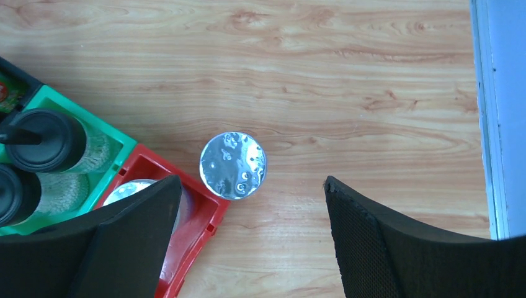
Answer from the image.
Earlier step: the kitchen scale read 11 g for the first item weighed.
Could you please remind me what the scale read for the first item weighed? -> 11 g
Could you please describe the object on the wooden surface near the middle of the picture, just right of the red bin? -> A round, shiny silver object
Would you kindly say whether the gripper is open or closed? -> Open
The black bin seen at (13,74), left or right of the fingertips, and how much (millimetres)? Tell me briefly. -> Maybe 266 mm left.
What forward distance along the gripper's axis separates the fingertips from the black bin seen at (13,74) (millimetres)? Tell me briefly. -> About 167 mm.
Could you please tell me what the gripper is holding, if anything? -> Nothing
